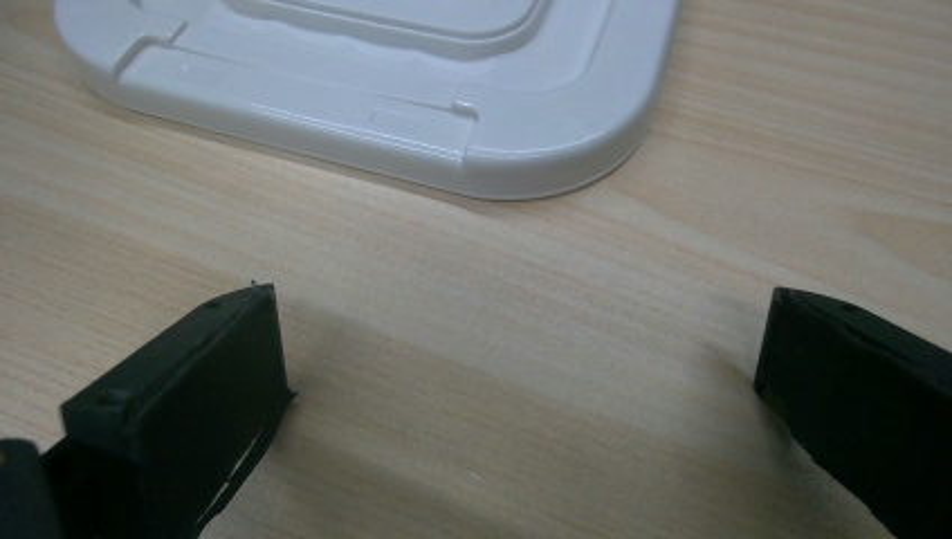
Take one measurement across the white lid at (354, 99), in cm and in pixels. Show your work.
True size ~ 13.9 cm
Opposite edges: (113, 99), (652, 99)
Size in the image = 652 - 113 = 539 px
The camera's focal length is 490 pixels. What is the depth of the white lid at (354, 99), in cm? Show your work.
Depth = focal length * true size / size in the image = 490 * 13.9 / 539 = 12.6 cm
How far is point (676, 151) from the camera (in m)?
0.124
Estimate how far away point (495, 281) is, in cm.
10.8
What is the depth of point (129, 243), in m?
0.113
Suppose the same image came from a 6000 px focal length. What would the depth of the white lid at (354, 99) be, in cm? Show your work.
Depth = focal length * true size / size in the image = 6000 * 13.9 / 539 = 154.7 cm
